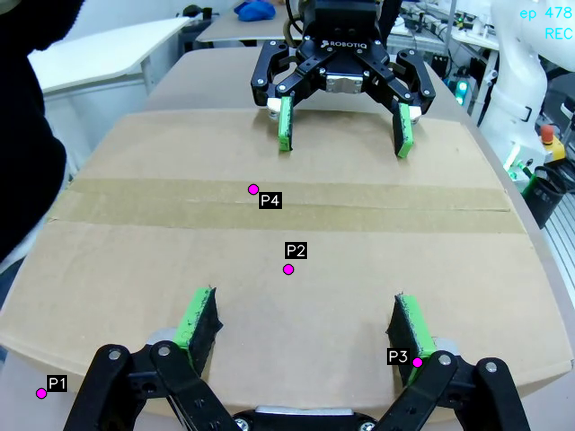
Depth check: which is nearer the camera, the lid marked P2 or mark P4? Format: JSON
{"answer": "lid marked P2"}

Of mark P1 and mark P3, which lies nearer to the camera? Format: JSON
{"answer": "mark P3"}

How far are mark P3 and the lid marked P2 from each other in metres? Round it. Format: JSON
{"answer_m": 0.08}

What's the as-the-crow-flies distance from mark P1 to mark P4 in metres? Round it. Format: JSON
{"answer_m": 0.26}

